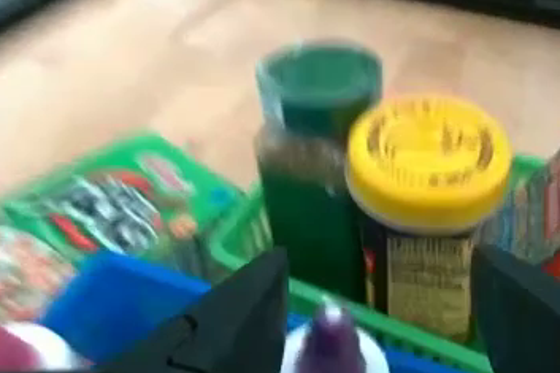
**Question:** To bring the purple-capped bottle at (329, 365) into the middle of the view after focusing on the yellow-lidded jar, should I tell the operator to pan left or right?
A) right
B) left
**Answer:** B)

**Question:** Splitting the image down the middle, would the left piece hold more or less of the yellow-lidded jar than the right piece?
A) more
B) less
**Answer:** B)

